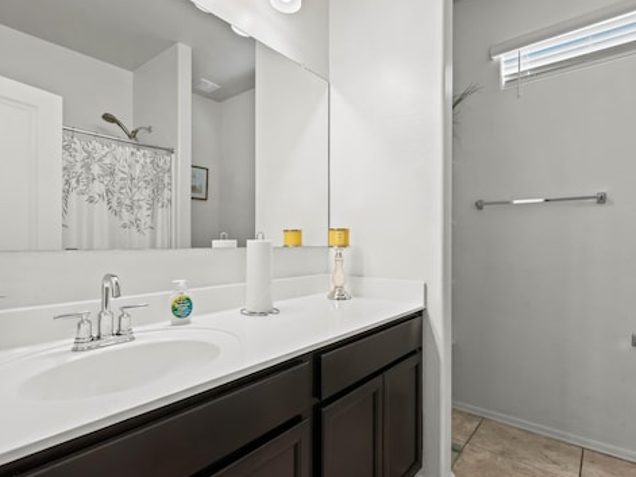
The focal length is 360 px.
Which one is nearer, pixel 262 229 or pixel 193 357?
pixel 193 357

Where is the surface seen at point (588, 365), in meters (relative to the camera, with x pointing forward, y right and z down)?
(1.96, 1.48, 0.69)

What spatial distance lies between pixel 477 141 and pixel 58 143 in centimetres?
225

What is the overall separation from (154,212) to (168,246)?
127 millimetres

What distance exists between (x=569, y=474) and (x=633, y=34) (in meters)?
2.23

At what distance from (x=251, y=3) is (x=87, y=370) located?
1.55m

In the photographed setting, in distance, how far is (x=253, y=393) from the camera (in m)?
0.84

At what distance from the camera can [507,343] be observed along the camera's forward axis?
2236mm

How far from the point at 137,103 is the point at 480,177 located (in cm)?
201

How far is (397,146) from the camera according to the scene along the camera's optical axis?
1728mm

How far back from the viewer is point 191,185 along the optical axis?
138cm

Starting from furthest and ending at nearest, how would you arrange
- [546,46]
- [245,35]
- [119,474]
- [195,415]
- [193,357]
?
[546,46], [245,35], [193,357], [195,415], [119,474]

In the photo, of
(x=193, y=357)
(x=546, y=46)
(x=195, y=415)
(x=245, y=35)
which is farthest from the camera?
(x=546, y=46)

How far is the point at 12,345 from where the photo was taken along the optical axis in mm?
947

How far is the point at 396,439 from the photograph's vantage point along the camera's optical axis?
1.42m

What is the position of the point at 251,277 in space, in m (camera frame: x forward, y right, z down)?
(1.39, -0.25, 0.15)

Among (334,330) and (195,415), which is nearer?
(195,415)

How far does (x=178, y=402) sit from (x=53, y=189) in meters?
0.75

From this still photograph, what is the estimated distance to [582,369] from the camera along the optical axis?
198 centimetres

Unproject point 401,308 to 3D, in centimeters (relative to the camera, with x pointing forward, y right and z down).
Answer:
(153, 35, 30)

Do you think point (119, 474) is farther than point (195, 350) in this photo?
No

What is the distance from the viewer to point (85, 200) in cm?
111

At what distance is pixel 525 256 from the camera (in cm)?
218
